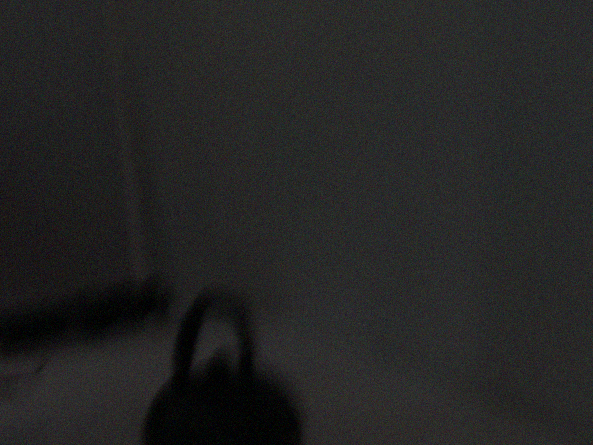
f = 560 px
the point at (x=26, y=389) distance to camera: 28.1 inches
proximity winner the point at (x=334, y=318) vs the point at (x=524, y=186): The point at (x=524, y=186)
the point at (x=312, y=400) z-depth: 24.4 inches
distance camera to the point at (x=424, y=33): 23.4 inches
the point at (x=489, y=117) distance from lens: 21.3 inches
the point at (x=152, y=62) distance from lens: 51.3 inches
